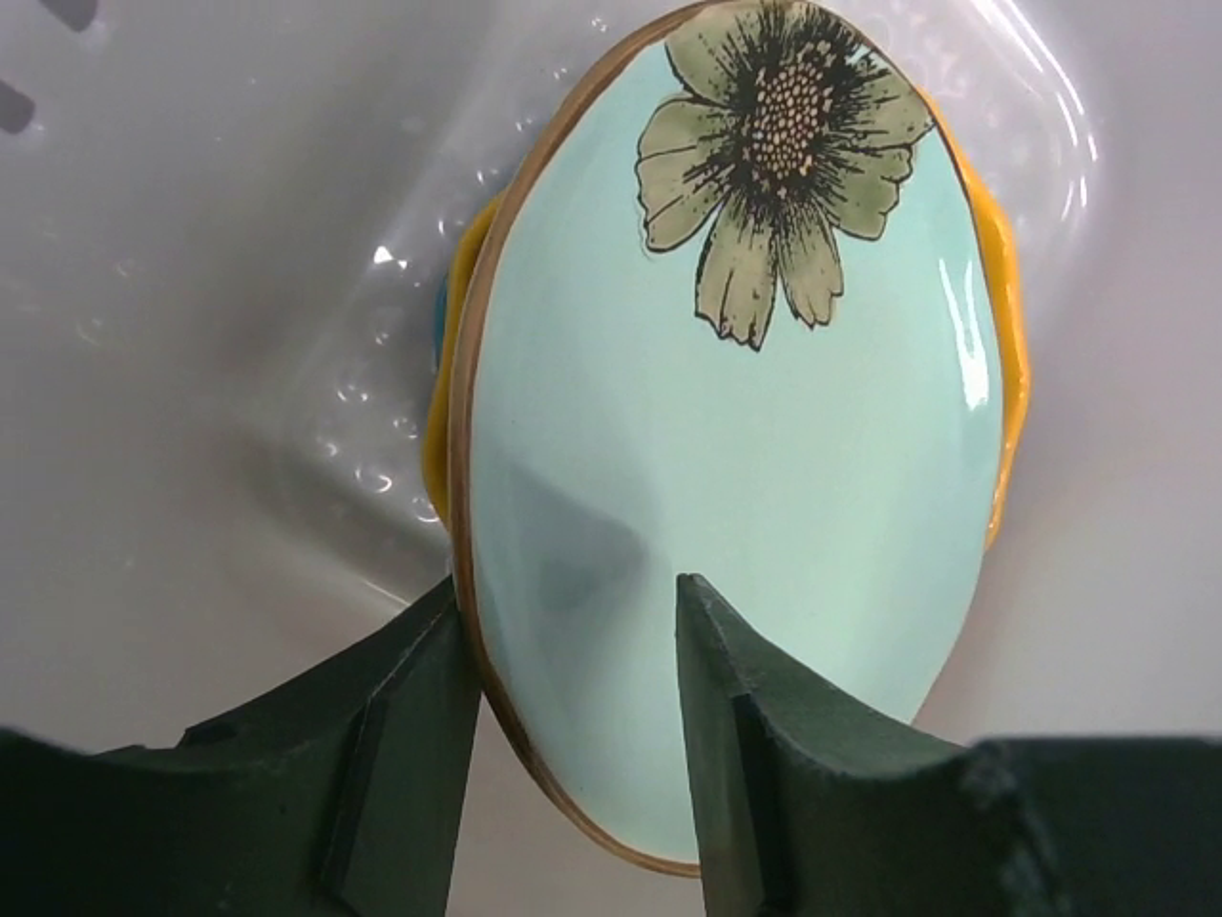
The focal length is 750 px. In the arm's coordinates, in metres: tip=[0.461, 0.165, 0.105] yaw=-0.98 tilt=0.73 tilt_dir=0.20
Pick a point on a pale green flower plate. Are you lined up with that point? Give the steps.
Pale green flower plate: pixel (728, 363)
Going straight down, the gripper lands at: (582, 587)
Gap right in the picture: about 0.035 m
Gap up in the picture: about 0.044 m
Picture right, in the arm's axes = (cos(yaw), sin(yaw)) = (cos(-0.98), sin(-0.98)) = (0.557, -0.830)
Picture up, in the arm's axes = (-sin(yaw), cos(yaw)) = (0.830, 0.557)
Move = gap right * picture right + gap up * picture up = 0.035 * (0.557, -0.830) + 0.044 * (0.830, 0.557) = (0.056, -0.005) m
New position = tip + move = (0.461, 0.165) + (0.056, -0.005) = (0.517, 0.160) m
Length of the move = sqrt(0.056^2 + (-0.005)^2) = 0.056 m
Lined up (within 0.02 m)? 0.056 >= 0.02, so no
